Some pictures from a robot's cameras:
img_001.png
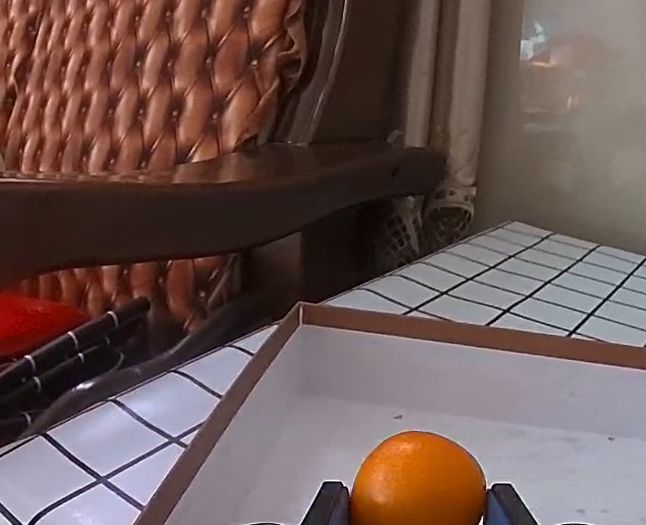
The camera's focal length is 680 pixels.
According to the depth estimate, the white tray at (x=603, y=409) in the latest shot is 11.4 in from the camera.
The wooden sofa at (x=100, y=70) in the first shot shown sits 29.5 in from the camera.
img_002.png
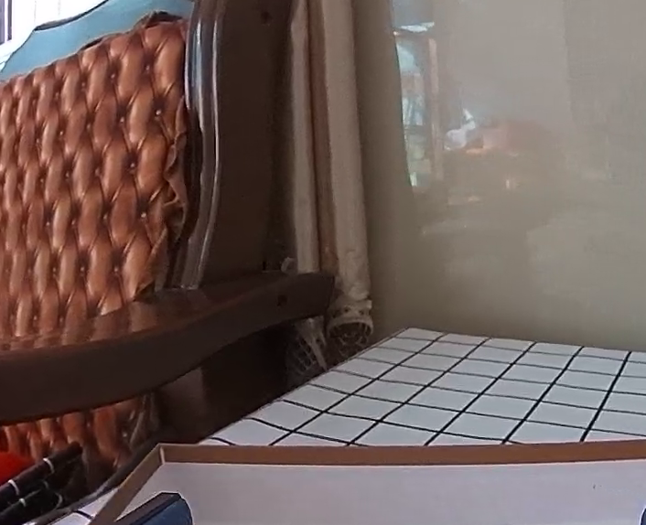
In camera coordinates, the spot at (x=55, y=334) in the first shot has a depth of 24.5 in.
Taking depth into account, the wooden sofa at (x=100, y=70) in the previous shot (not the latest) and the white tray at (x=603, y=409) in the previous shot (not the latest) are 26.3 in apart.
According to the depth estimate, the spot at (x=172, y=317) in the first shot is 25.4 in from the camera.
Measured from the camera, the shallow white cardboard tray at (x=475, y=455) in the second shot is 12.7 in away.
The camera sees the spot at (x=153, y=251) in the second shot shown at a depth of 25.8 in.
